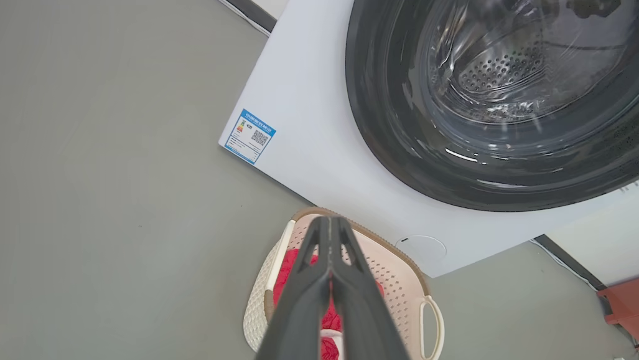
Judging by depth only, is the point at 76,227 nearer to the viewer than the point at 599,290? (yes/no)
yes
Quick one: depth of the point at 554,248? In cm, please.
119.3
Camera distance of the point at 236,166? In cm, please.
63.9
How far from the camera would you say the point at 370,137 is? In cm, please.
48.7
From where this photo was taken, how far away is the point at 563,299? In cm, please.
104.6
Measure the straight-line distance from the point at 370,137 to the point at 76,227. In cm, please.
45.2
